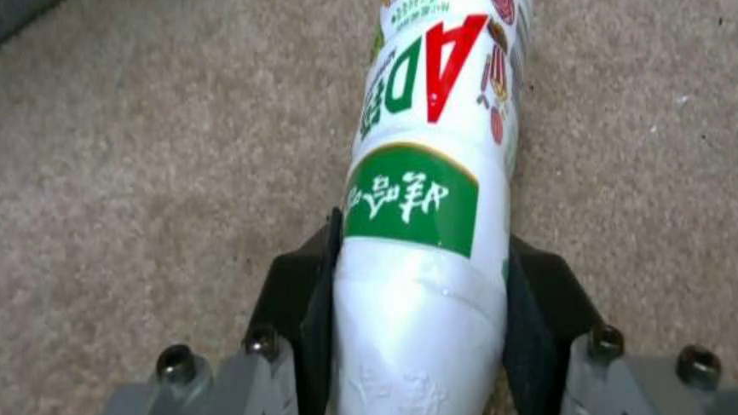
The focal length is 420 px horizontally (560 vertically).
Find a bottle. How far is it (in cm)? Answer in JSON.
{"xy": [421, 270], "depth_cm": 10.1}
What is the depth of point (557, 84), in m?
0.190
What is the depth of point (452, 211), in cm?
10.6
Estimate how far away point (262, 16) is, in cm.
21.2
